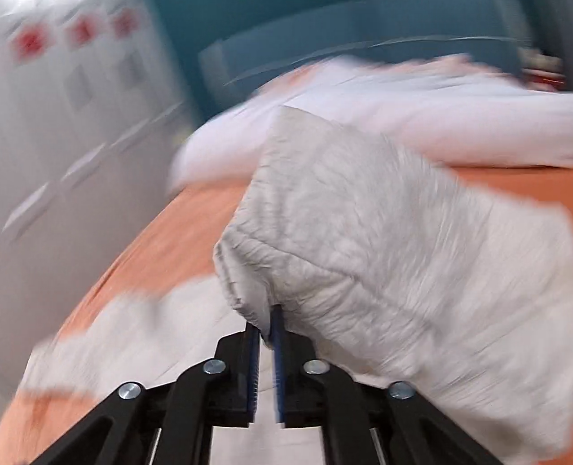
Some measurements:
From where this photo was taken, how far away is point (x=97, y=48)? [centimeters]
105.8
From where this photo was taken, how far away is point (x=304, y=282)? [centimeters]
14.1
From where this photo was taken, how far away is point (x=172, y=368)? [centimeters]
32.3
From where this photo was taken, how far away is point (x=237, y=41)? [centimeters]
133.5
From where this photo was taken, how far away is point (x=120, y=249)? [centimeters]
129.3
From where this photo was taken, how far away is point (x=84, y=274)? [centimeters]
106.2
